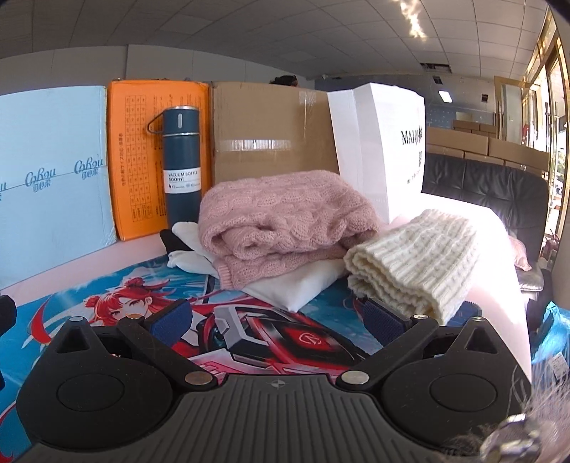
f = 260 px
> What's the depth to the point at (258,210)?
0.27 m.
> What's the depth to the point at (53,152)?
0.27 m.
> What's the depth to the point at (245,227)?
0.25 m.
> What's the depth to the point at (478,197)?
1.28 m.
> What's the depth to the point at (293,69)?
4.72 m.
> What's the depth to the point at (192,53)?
3.46 m.
